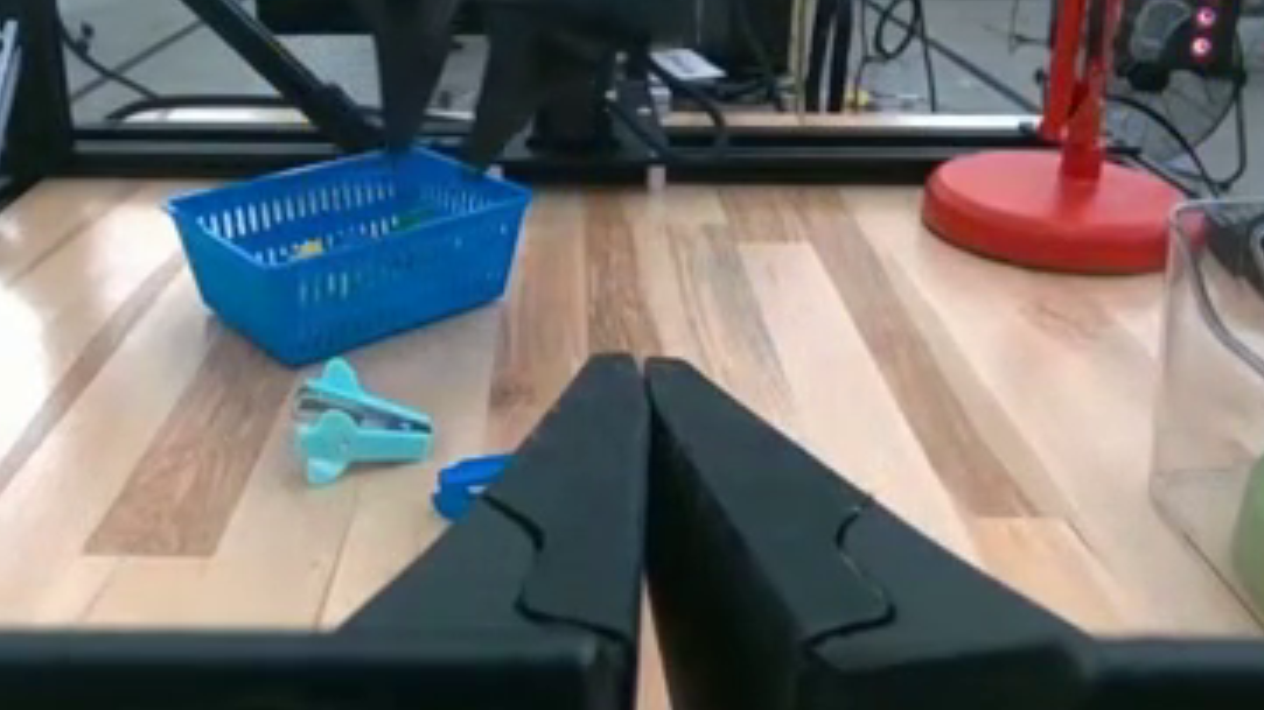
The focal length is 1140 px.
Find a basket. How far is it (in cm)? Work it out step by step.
Pixel: (348, 250)
Endpoints: (199, 291), (523, 213)
Apparent size = sqrt((523 - 199)^2 + (291 - 213)^2) = 333 px
True size: about 15.8 cm
Depth = focal length * true size / apparent size = 1140 * 15.8 / 333 = 54.1 cm
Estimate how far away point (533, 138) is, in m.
0.769
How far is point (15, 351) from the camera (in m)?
0.527
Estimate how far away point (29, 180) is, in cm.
75.4
